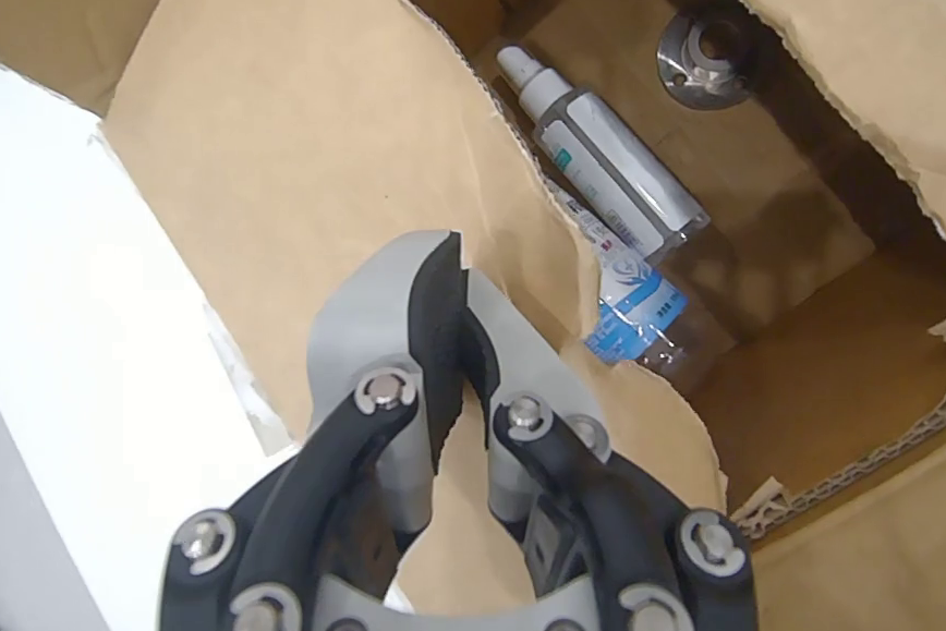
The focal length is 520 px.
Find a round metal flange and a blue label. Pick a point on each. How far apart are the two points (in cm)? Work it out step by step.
Round metal flange: pixel (702, 62), depth ≈ 26.7 cm
Blue label: pixel (638, 317), depth ≈ 22.6 cm
Gap across the image ≈ 13.8 cm
Depth gap = 26.7 - 22.6 = 4.1 cm
Straight-line distance = sqrt(gap across the image^2 + depth gap^2) = sqrt(13.8^2 + 4.1^2) = 14.4 cm
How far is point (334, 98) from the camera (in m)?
0.16
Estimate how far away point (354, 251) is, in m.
0.16
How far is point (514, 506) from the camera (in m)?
0.09
